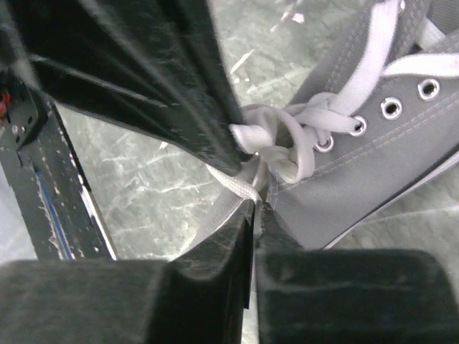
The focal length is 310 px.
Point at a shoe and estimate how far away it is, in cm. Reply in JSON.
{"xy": [438, 67], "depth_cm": 12.3}
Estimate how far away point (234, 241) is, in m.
0.09
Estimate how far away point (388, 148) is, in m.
0.14
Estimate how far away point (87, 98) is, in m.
0.12
